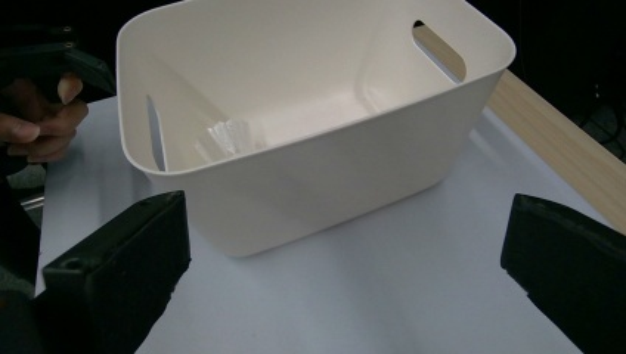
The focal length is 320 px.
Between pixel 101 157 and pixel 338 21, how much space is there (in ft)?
1.013

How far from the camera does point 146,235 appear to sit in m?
0.070

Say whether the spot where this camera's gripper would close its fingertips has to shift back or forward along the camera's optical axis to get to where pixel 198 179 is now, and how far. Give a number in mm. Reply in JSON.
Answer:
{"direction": "forward", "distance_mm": 61}

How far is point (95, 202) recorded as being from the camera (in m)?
0.335

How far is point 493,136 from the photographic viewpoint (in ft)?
1.191

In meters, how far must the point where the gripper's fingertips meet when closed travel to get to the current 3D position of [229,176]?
0.087

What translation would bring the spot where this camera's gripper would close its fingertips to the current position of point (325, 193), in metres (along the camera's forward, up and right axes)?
(0.127, -0.006, 0.001)

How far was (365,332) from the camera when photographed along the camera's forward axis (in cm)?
25.3

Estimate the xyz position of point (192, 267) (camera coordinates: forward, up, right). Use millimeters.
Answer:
(291, -83, -109)

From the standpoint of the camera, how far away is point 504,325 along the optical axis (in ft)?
0.824

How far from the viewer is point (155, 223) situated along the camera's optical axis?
0.074 m

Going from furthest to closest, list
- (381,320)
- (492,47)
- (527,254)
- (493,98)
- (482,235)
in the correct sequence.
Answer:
(493,98) → (482,235) → (381,320) → (492,47) → (527,254)

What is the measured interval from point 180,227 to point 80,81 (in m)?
0.260

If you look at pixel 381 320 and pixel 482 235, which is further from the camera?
pixel 482 235

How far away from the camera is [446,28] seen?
0.893 ft

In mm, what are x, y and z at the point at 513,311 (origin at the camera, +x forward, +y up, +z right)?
(257, -109, 162)

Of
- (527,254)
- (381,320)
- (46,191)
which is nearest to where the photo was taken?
(527,254)

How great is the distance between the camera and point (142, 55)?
26.4 cm

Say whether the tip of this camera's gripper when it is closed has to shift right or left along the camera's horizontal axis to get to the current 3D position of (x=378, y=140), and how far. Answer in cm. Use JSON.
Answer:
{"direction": "right", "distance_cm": 3.4}

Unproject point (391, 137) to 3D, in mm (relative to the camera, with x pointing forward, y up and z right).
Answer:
(210, 25, 52)

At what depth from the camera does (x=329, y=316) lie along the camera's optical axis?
0.858 feet

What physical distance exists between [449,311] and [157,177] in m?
0.239

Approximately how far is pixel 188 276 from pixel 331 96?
25.6cm

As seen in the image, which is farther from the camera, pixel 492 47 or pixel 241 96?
pixel 241 96

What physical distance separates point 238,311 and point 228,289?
2.1 centimetres

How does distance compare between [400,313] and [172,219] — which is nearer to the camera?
[172,219]

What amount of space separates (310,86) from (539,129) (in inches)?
11.39
